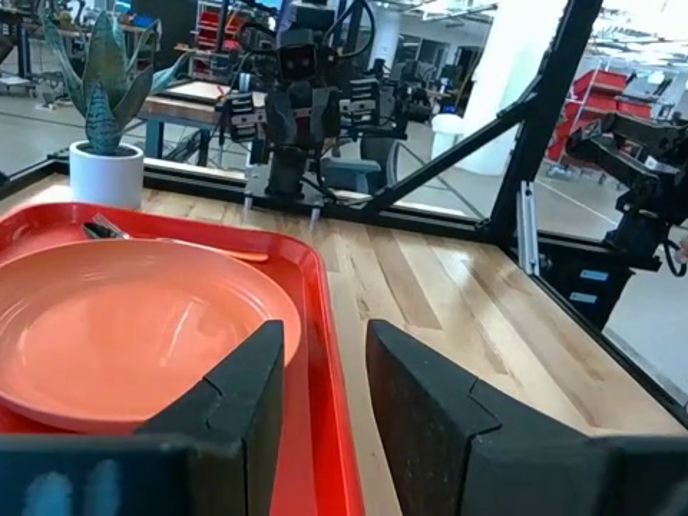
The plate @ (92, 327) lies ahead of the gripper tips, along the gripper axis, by 0.24 m.
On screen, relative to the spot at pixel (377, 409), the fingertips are higher.
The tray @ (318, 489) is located 0.20 m from the end effector's fingertips.
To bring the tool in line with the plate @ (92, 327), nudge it left.
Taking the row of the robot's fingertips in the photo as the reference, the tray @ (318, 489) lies below it.
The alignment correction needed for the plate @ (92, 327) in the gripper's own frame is 0.17 m left and 0.13 m down.
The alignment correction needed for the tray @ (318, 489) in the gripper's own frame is 0.01 m right and 0.16 m down.
